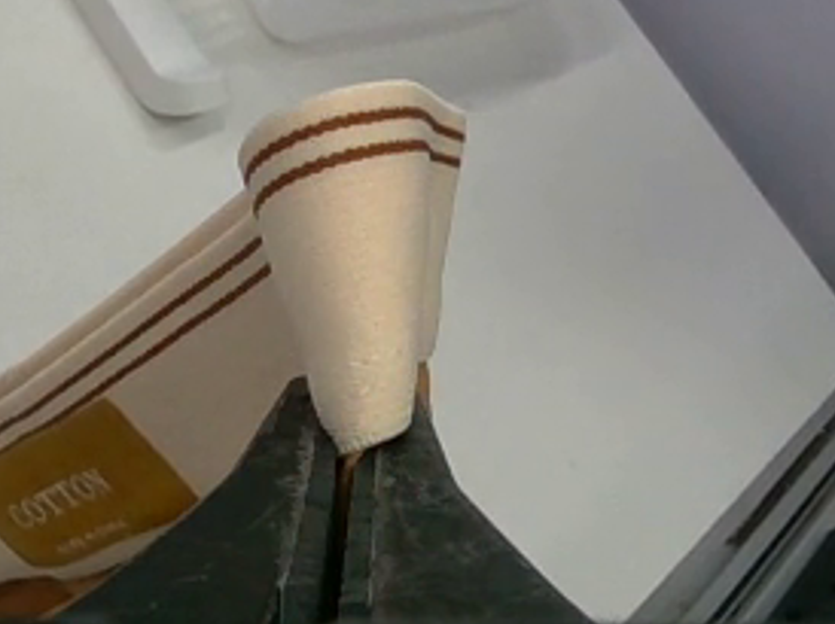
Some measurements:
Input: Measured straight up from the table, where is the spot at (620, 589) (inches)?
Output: Around 0.0 inches
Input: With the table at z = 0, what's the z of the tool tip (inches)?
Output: Around 10.4 inches
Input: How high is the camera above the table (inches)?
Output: Around 14.9 inches
